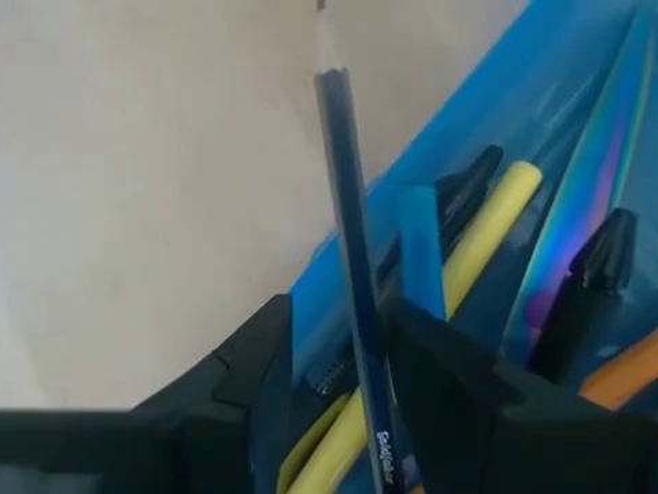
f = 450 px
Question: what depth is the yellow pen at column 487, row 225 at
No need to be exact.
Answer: 11 centimeters

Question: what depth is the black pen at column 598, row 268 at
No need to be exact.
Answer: 10 centimeters

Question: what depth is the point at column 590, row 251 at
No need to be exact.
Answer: 10 centimeters

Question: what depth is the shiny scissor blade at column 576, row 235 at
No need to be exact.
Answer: 11 centimeters

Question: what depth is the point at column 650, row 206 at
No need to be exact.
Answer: 11 centimeters

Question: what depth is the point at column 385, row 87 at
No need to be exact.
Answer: 14 centimeters

